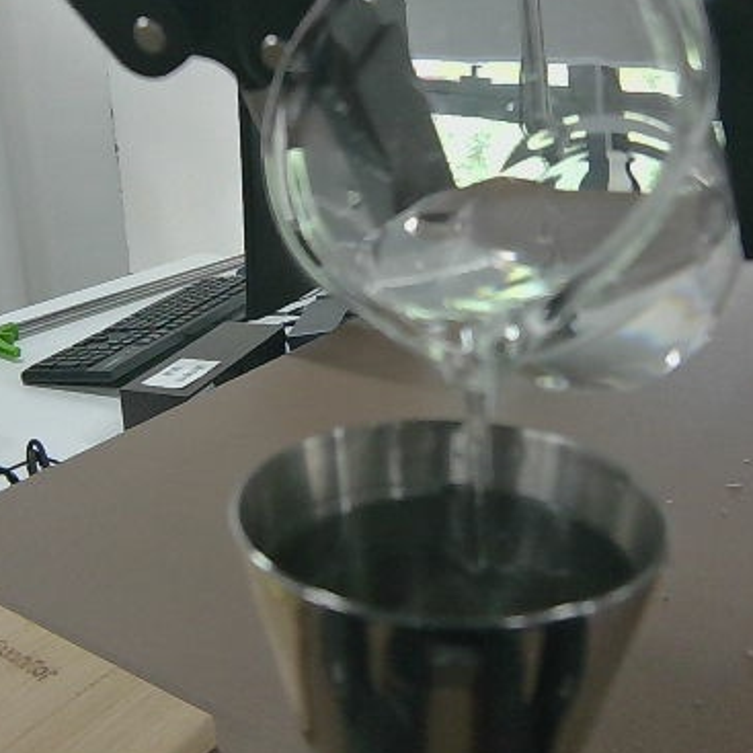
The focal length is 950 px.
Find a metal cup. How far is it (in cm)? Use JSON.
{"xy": [413, 688], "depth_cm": 8.4}
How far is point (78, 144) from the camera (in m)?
2.418
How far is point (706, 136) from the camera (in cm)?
12.4
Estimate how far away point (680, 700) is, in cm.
44.5
